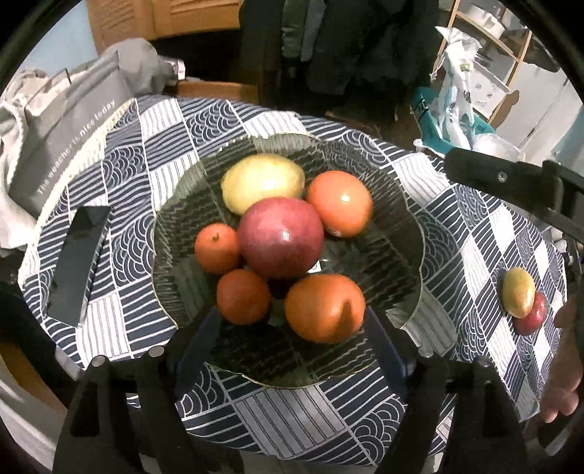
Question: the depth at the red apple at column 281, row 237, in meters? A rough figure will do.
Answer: It's about 0.16 m away.

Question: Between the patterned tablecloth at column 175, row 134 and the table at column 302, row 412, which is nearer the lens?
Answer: The table.

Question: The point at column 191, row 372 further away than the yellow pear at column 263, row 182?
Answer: Nope.

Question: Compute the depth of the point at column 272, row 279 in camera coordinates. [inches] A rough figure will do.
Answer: Approximately 7 in.

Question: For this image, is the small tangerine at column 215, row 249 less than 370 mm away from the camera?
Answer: Yep.

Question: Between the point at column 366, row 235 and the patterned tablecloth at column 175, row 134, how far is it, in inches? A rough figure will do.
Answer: Around 12 in, point to point.

